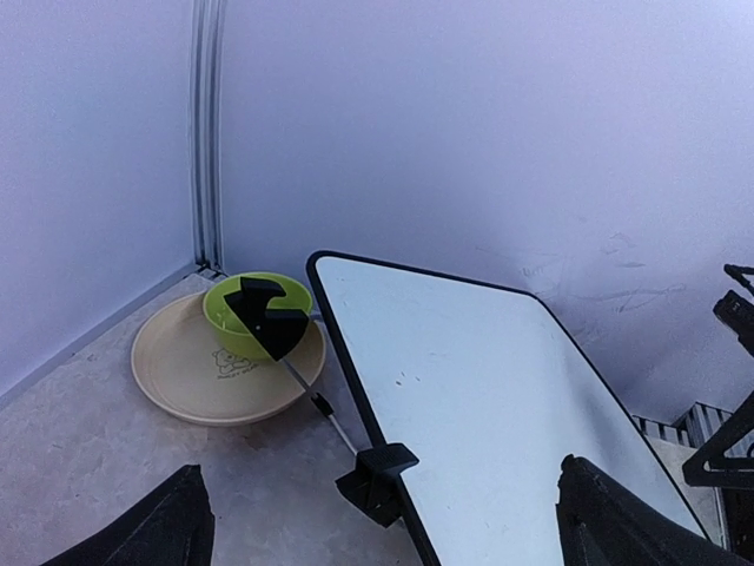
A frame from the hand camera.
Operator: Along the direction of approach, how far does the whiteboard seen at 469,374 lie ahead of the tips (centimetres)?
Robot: 15.8 cm
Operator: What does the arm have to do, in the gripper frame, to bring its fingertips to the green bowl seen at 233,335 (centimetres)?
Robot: 13.3 cm to the left, 11.8 cm down, 24.8 cm forward
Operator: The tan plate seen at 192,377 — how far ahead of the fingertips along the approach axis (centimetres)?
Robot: 23.7 cm
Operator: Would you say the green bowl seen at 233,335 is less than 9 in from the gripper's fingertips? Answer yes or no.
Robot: no
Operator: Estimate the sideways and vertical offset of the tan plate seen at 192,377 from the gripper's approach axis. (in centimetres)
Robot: 18.3 cm to the left, 16.2 cm down
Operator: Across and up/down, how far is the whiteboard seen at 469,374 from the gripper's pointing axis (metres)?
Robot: 0.062 m to the right, 0.090 m down
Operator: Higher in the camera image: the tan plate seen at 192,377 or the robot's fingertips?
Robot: the tan plate seen at 192,377
